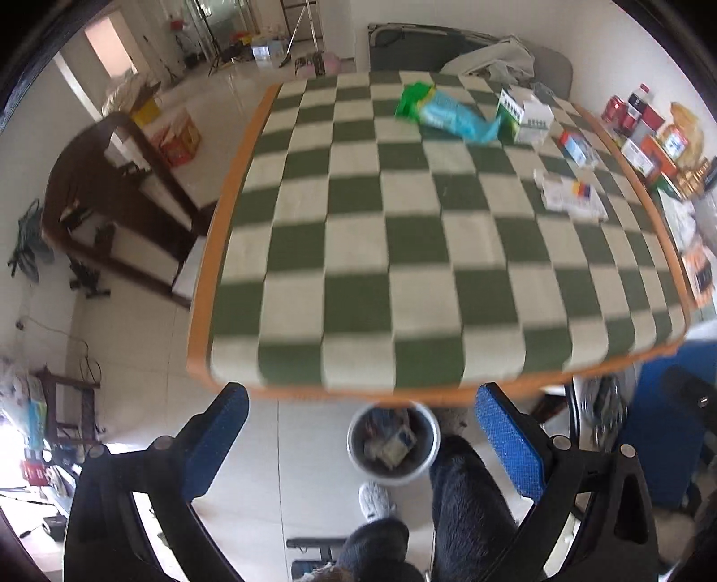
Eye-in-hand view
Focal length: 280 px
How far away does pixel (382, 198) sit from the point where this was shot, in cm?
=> 39 centimetres.
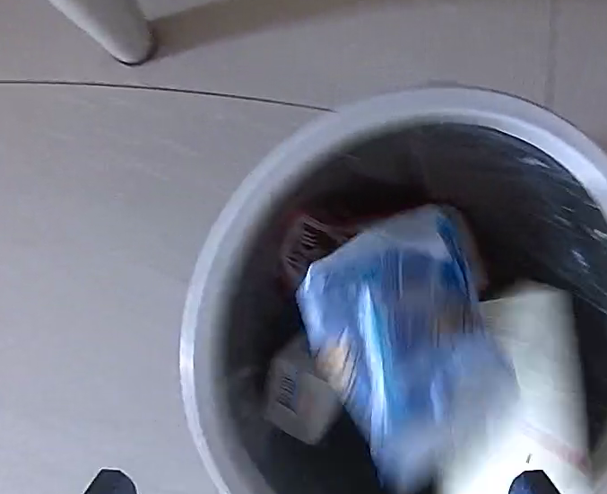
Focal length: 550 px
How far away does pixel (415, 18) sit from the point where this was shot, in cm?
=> 51 centimetres.
